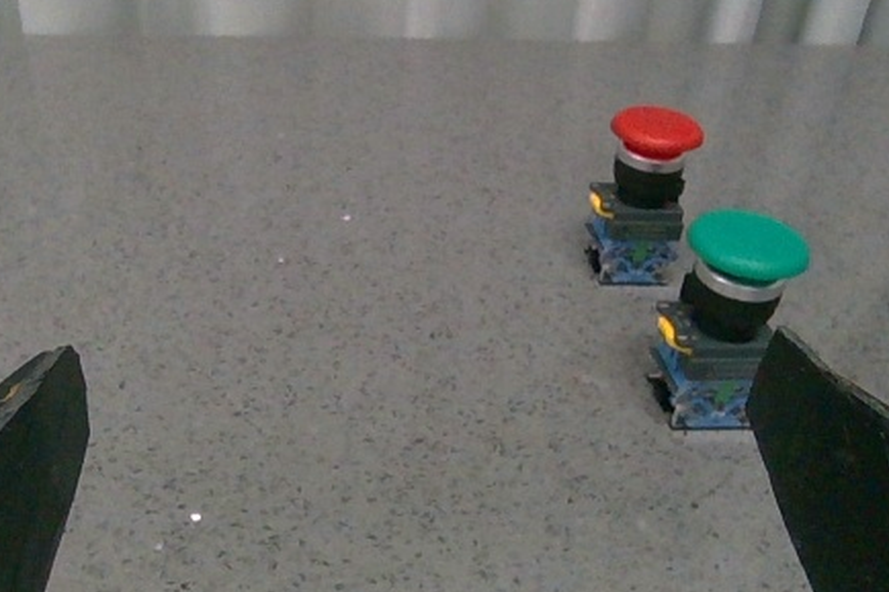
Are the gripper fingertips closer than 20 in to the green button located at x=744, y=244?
yes
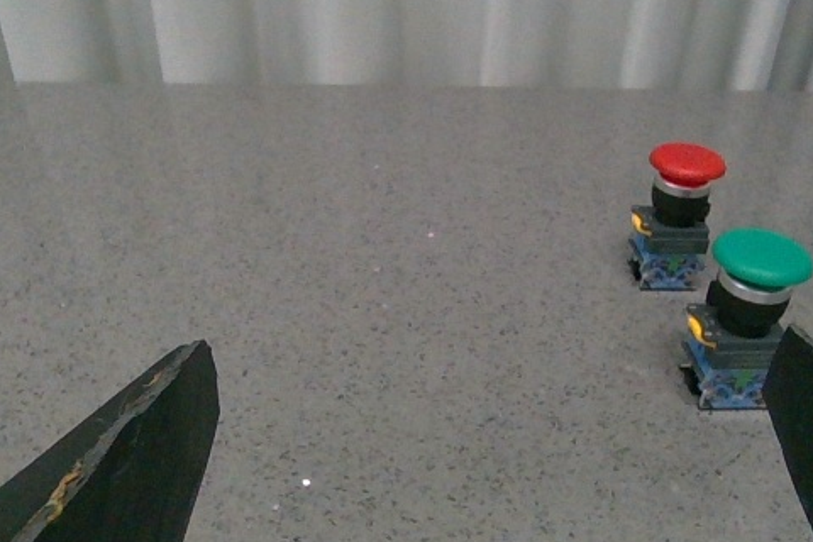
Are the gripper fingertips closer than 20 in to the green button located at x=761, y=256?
yes
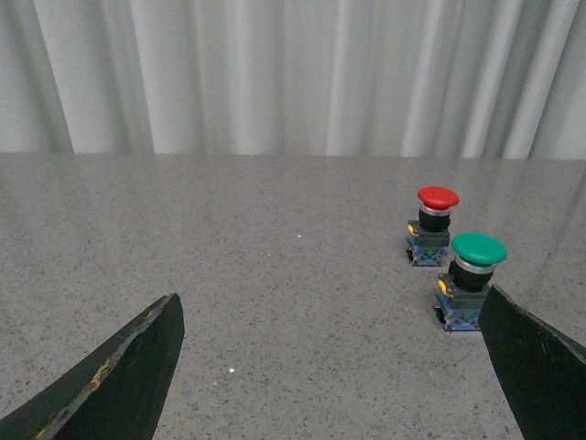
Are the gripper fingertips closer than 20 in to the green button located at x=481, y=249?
yes
